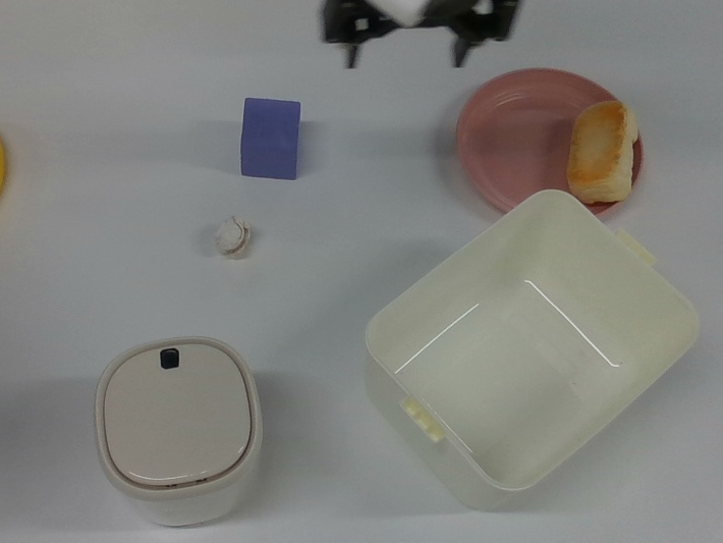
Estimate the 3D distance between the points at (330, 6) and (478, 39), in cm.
12.6
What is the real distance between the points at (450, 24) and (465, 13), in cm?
2.4
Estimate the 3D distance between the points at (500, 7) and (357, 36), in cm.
11.1
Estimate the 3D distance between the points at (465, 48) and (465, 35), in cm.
2.9
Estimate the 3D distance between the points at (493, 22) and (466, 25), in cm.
3.4
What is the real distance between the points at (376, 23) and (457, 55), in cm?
9.7
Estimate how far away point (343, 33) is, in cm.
72.1
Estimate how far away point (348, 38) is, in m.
0.72
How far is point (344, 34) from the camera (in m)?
0.72
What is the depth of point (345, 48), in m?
0.74
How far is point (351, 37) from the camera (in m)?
0.72
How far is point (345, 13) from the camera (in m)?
0.69
